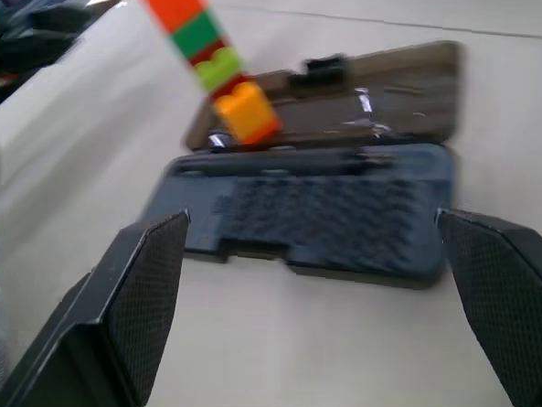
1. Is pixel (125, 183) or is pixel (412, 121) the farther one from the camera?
pixel (125, 183)
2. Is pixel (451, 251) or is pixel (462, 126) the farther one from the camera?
pixel (462, 126)
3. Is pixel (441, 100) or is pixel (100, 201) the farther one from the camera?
pixel (100, 201)
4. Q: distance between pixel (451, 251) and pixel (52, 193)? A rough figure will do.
40 cm
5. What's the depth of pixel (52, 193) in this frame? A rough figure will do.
38 cm
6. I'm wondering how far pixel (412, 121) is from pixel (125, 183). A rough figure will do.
25 cm
